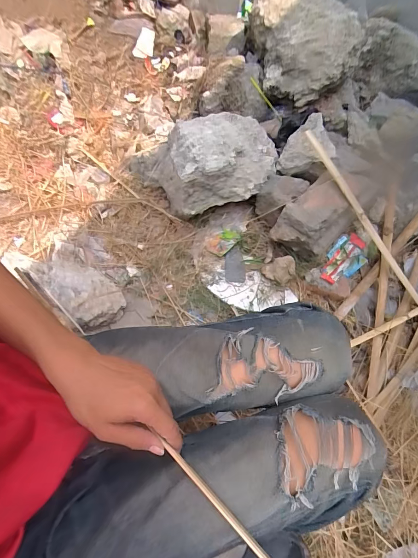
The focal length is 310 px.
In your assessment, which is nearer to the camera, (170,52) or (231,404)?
(231,404)

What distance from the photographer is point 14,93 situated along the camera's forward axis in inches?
44.73

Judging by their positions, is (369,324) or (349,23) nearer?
(369,324)

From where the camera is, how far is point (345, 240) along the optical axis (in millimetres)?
956

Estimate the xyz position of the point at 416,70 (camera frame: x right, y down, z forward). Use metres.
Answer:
(0.768, -0.731, 1.198)

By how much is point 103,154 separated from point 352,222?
808 mm

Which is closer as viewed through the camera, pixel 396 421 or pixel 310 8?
pixel 396 421

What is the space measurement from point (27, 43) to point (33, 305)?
1.25 meters

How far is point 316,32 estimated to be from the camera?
3.403ft

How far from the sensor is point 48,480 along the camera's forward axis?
1.005 ft

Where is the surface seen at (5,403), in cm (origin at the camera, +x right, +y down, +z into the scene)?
(-24.3, 15.7, 36.9)

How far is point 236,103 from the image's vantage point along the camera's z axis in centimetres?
111.1

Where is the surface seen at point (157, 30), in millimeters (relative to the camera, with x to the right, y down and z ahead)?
(-178, -909, 1356)

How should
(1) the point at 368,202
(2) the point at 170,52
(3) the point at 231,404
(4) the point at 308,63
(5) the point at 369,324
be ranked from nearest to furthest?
(3) the point at 231,404
(5) the point at 369,324
(1) the point at 368,202
(4) the point at 308,63
(2) the point at 170,52

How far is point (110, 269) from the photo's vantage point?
901mm

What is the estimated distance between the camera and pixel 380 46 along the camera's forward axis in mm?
1216

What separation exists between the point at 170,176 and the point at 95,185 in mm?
272

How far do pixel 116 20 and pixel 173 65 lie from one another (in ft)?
0.87

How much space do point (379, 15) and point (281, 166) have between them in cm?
73.2

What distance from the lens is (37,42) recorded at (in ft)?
4.04

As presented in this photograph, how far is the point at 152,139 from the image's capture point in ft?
3.63

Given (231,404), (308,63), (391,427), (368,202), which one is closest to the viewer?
(231,404)

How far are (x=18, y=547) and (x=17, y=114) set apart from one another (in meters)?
1.20
